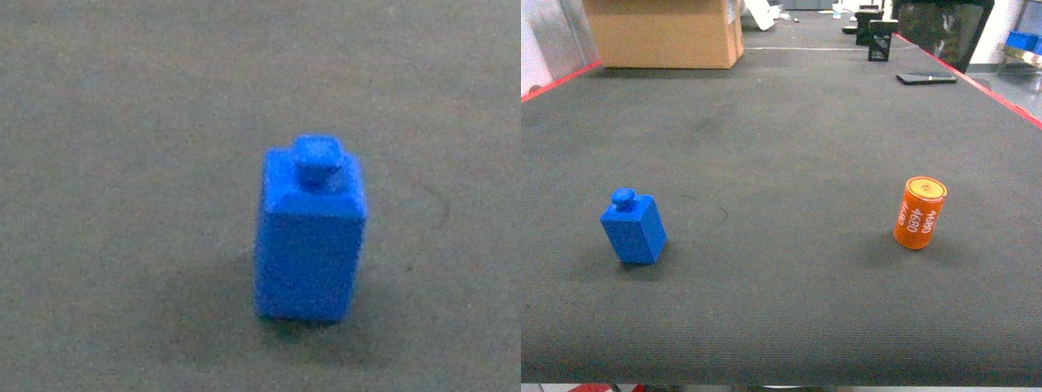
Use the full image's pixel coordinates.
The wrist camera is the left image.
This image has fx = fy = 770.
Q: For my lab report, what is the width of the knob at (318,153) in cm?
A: 2.1 cm.
